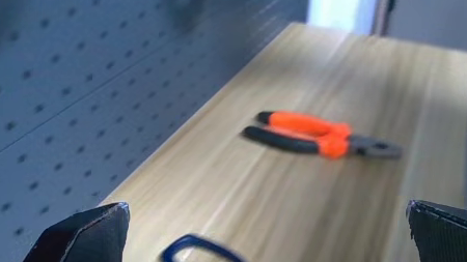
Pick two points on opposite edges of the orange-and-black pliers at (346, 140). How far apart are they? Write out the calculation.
Physical size ≈ 14.9 cm
Edges: (261, 126), (401, 150)
Size in pixels = √((401 − 261)² + (150 − 126)²) = 142 px
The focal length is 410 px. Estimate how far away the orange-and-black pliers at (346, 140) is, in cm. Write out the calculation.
Distance = focal length × physical size ÷ size in pixels = 410 × 14.9 ÷ 142 = 43.0 cm
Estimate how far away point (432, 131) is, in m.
0.46
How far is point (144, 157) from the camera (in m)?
0.41
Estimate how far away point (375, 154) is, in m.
0.41
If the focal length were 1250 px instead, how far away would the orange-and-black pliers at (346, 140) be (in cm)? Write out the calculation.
Distance = focal length × physical size ÷ size in pixels = 1250 × 14.9 ÷ 142 = 131.2 cm
